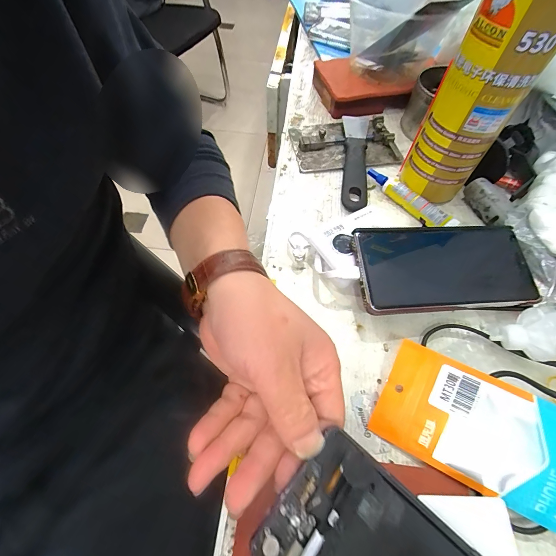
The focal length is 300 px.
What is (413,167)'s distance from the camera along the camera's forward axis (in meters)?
0.327

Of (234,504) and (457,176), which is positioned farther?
(457,176)

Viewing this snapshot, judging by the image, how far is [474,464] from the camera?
196 millimetres

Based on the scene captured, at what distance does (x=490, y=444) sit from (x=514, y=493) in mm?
30

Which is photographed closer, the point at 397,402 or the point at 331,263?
the point at 397,402

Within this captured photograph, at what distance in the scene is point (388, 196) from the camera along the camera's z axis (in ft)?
1.125

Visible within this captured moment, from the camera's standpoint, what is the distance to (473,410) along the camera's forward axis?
201 mm

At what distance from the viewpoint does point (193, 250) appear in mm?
235

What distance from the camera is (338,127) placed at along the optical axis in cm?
41.2

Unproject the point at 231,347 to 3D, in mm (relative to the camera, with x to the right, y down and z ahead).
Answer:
(-27, 40, 175)

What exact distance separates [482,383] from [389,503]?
102 mm

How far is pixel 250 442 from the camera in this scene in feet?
0.606

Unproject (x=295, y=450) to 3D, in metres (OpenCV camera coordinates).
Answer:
(0.010, 0.094, 0.165)

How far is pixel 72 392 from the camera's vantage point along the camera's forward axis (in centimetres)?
29.5

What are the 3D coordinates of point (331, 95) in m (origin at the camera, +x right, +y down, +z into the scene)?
(0.074, -0.252, 0.421)

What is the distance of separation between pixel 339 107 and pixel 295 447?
40.8cm

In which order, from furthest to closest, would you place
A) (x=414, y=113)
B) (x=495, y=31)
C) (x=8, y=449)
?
(x=414, y=113)
(x=8, y=449)
(x=495, y=31)

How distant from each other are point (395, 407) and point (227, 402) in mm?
120

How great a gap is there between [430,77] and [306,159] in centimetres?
20.4

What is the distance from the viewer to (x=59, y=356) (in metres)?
0.273

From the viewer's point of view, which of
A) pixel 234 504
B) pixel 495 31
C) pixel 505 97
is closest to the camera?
pixel 234 504

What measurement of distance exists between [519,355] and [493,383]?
0.227 feet

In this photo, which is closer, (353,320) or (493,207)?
(353,320)
